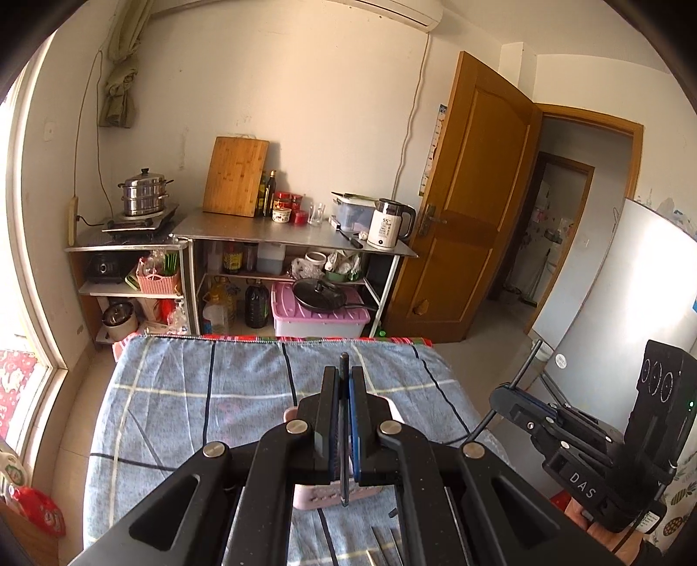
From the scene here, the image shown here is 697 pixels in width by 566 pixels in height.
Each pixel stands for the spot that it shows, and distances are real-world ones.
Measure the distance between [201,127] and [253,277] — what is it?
95.1 centimetres

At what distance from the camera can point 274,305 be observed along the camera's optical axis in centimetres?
140.3

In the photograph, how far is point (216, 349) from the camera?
523 mm

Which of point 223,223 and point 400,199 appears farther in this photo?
point 400,199

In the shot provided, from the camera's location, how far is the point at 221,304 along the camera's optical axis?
1444 mm

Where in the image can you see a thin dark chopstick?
(343, 363)

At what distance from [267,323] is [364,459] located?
168.9 centimetres

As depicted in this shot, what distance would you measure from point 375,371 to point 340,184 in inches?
49.33

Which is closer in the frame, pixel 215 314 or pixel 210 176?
pixel 210 176

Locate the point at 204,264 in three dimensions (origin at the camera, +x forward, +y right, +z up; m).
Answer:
(1.355, -0.800, 0.229)

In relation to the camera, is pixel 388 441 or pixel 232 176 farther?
pixel 232 176

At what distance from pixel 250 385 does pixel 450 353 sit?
68.95 inches

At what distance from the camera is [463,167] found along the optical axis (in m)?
1.233

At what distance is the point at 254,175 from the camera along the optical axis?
1.271 meters

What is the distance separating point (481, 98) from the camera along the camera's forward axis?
100.5 cm

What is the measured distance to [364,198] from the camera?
1.397 metres

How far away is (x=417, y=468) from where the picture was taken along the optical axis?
0.062 meters

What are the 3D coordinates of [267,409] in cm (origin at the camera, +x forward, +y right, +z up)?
(43.9, -13.9, -18.6)
